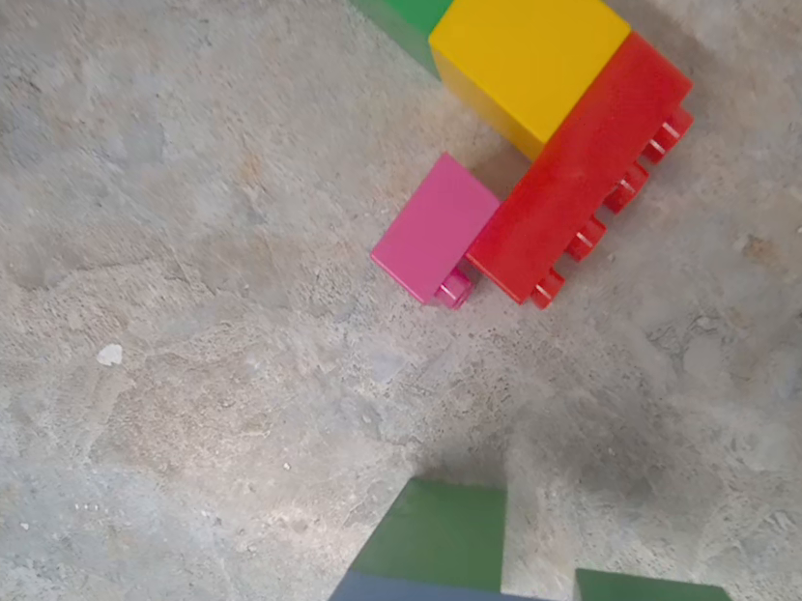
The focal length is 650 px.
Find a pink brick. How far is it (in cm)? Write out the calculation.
Location: (420, 252)
Endpoints: (407, 290), (482, 185)
Size in pixels = √((482 - 407)² + (290 - 185)²) = 129 px
Real size ≈ 3.1 cm
Depth = focal length · real size / size in pixels = 650 · 3.1 / 129 = 15.6 cm
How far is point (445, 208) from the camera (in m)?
0.168
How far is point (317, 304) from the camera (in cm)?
20.6
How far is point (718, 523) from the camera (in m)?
0.197
